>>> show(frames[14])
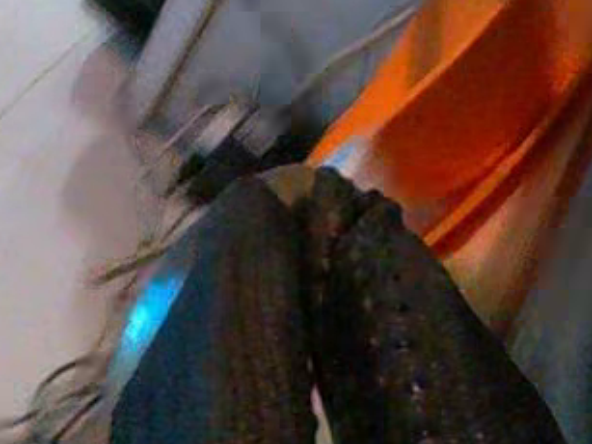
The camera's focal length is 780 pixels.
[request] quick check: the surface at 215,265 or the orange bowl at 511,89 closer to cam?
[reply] surface at 215,265
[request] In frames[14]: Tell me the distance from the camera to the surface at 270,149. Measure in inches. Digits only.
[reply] 28.3
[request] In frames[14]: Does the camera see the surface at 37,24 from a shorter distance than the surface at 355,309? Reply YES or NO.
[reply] NO.
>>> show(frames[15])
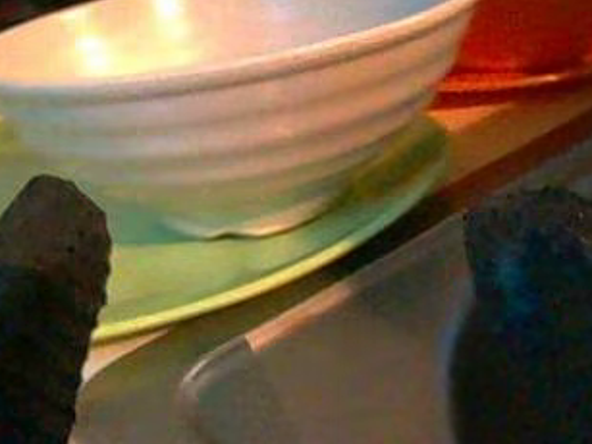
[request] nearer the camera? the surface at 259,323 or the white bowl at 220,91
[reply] white bowl at 220,91
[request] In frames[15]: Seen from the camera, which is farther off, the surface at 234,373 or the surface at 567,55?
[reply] surface at 567,55
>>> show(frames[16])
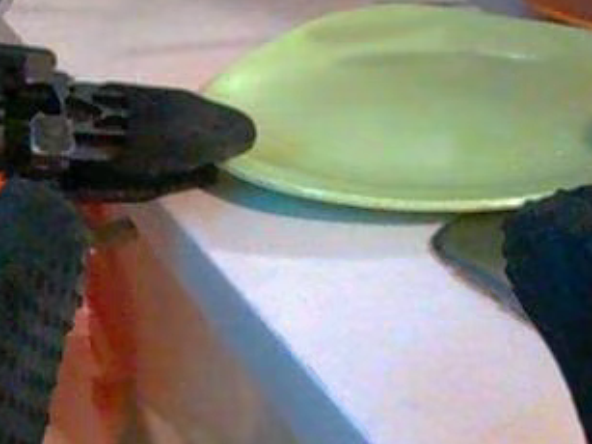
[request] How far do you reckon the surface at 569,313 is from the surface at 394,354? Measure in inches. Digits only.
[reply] 5.5
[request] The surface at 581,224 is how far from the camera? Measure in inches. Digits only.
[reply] 3.5
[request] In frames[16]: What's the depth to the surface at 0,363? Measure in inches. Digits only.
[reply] 2.9
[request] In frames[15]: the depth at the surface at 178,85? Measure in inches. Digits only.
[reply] 6.8
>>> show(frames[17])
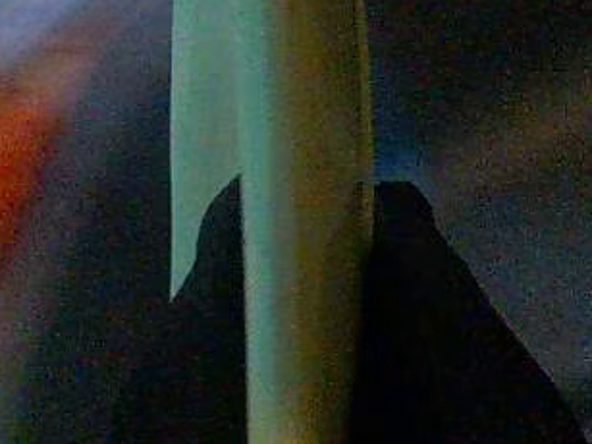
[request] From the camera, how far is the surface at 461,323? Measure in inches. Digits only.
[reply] 2.7
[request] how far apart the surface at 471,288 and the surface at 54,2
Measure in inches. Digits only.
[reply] 17.6
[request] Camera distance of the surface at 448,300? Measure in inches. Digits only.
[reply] 2.8
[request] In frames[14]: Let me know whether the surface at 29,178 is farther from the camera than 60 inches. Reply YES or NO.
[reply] NO.
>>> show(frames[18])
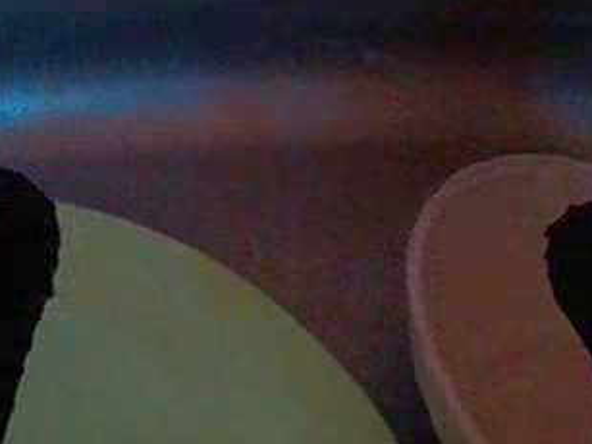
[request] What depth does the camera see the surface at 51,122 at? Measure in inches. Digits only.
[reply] 11.1
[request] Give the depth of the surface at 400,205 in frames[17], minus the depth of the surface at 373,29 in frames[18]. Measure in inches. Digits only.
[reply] -7.7
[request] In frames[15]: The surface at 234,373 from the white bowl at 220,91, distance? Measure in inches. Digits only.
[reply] 2.7
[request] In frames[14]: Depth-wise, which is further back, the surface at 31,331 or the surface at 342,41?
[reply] surface at 31,331
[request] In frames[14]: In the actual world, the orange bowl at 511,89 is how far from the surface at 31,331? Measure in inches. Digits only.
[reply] 25.0
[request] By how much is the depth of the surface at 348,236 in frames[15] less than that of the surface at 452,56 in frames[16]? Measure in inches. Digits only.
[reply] 7.5
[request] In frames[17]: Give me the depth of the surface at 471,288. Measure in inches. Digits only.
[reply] 2.9
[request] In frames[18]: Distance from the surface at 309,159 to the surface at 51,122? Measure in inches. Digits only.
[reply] 3.9
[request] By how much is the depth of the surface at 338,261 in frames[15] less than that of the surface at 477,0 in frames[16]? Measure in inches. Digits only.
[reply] 10.7
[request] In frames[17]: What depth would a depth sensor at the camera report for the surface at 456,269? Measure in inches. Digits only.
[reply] 3.0
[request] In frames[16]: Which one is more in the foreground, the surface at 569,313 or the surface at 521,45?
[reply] surface at 569,313
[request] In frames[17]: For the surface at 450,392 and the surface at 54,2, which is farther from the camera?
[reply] surface at 54,2
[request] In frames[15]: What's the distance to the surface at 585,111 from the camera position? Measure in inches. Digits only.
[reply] 12.2
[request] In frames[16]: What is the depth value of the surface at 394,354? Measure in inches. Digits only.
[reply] 9.0
